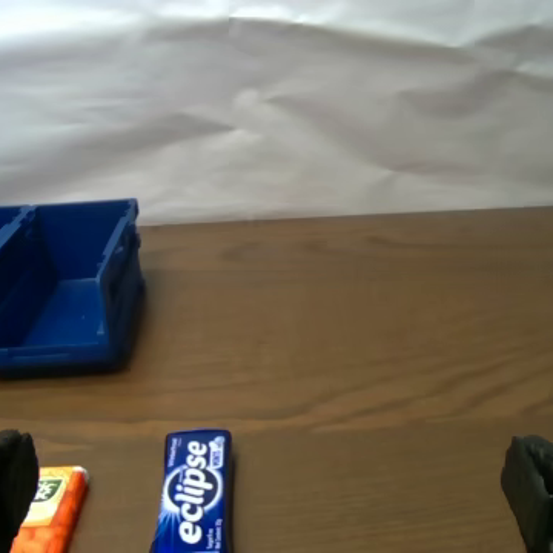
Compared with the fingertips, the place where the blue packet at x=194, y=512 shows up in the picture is lower.
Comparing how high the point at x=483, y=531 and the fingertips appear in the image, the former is lower.
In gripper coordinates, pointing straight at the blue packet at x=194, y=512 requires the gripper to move down.
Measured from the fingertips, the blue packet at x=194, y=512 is 17.8 cm away.
